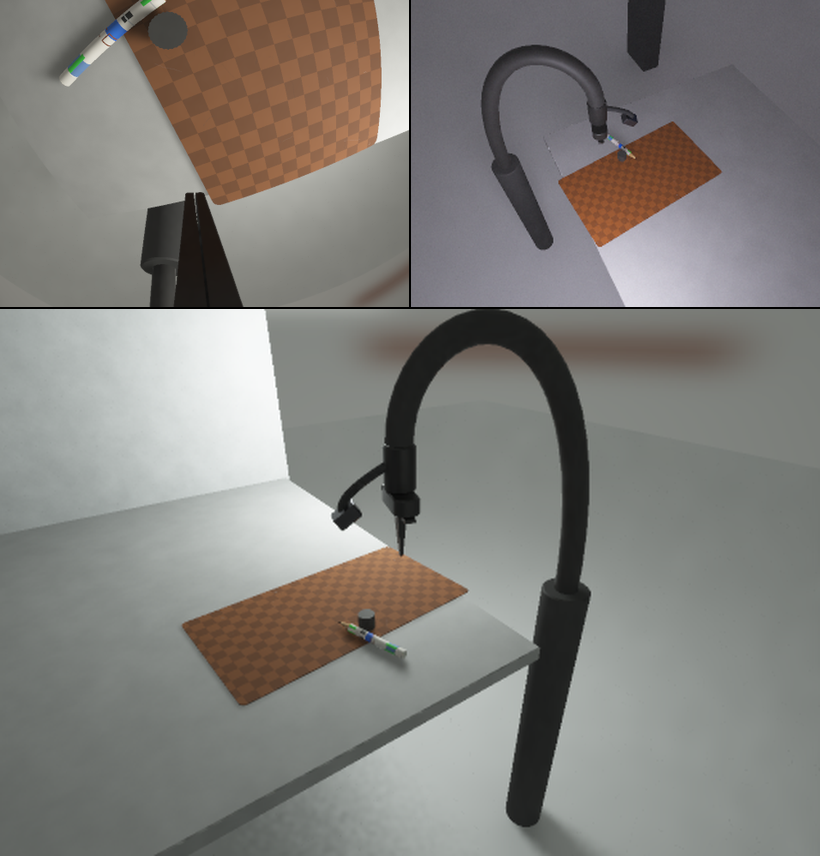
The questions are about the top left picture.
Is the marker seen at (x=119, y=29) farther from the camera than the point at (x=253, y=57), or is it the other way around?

the point at (x=253, y=57)

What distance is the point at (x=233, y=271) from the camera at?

approx. 1941 mm

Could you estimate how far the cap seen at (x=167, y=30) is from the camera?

approx. 141 mm

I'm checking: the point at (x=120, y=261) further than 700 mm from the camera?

yes

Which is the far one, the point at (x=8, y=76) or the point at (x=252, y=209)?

the point at (x=252, y=209)

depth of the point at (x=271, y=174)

approx. 269 mm

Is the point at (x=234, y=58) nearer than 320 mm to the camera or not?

yes

